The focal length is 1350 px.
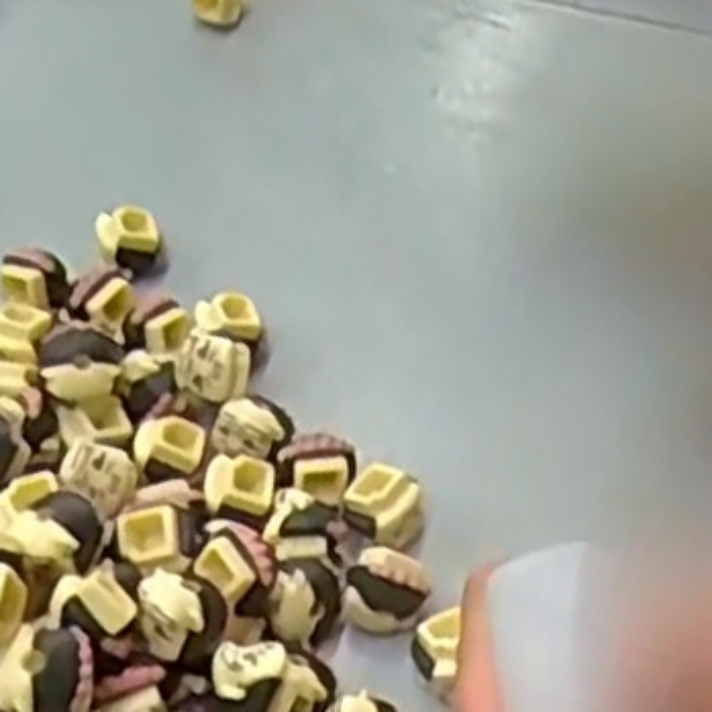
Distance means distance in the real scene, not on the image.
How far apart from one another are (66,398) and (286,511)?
5.4cm

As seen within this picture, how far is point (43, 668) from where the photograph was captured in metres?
0.226

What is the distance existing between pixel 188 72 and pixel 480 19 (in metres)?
0.089

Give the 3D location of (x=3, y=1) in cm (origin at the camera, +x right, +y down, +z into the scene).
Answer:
(-10.5, -10.6, 41.3)

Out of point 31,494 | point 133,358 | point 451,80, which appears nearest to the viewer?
point 31,494

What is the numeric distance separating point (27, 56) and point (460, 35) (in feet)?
0.413

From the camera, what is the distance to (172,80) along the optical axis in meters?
0.387

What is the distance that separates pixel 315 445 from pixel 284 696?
6.2cm

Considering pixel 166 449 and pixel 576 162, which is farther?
pixel 576 162

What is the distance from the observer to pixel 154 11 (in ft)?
1.313

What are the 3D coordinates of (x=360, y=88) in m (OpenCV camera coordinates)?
(0.001, -0.075, 0.379)

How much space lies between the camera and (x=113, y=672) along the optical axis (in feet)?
0.789

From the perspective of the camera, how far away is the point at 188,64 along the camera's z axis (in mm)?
388

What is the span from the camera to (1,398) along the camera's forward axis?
0.296 metres

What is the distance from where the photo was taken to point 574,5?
40.7cm

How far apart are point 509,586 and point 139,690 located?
0.084 metres

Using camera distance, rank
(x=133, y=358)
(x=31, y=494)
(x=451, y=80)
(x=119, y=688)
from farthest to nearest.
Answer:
(x=451, y=80) → (x=133, y=358) → (x=31, y=494) → (x=119, y=688)

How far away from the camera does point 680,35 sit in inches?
15.82

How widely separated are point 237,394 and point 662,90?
176 mm

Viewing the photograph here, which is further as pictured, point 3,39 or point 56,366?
point 3,39

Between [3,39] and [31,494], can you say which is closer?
[31,494]

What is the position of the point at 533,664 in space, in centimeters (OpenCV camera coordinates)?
(2.4, 4.2, 18.1)

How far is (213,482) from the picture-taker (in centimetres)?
28.4
